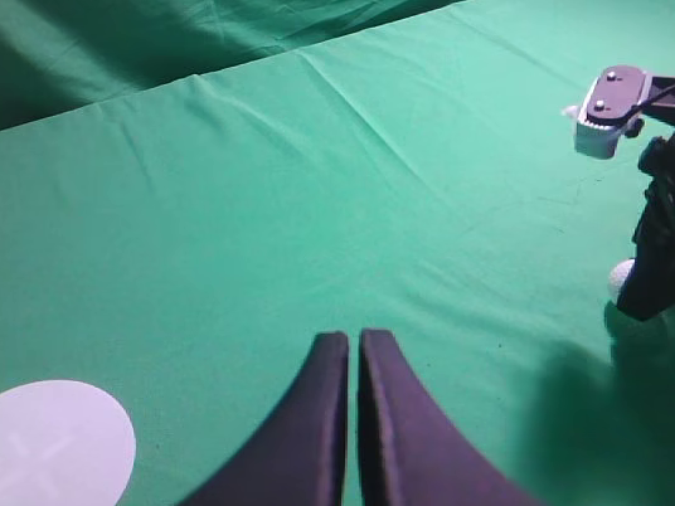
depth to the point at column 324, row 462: 76 mm
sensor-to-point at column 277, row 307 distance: 472 mm
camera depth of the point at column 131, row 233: 539 mm
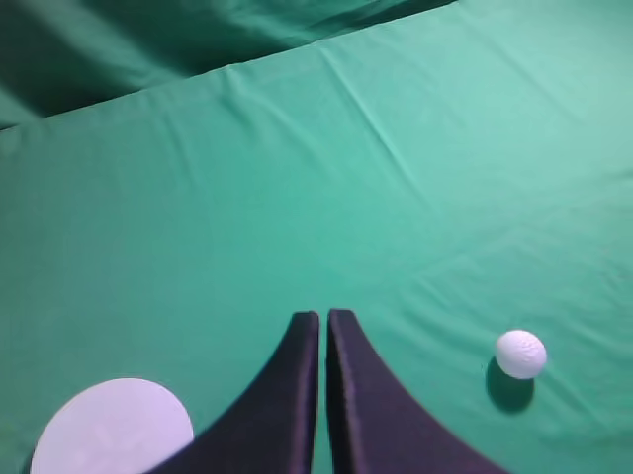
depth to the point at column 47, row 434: 383 mm
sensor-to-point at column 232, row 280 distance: 475 mm
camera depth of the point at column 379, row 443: 67 mm
